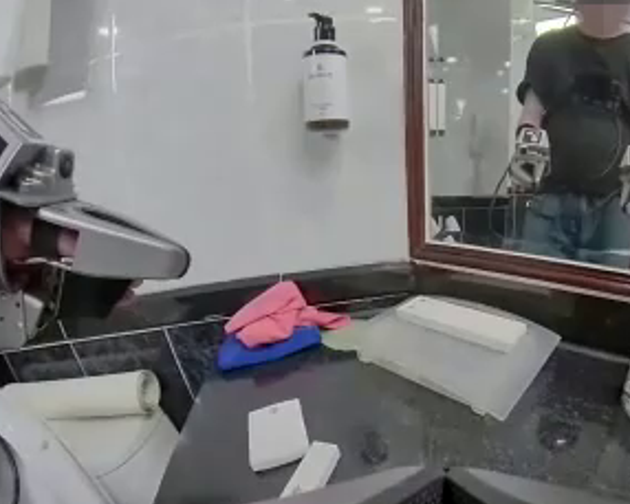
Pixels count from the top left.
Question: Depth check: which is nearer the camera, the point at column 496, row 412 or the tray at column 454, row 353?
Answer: The nearer one is the point at column 496, row 412.

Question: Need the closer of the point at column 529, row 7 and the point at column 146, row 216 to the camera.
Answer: The point at column 529, row 7 is the nearer one.

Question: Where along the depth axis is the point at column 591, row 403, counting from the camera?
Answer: Close to 26.1 cm.

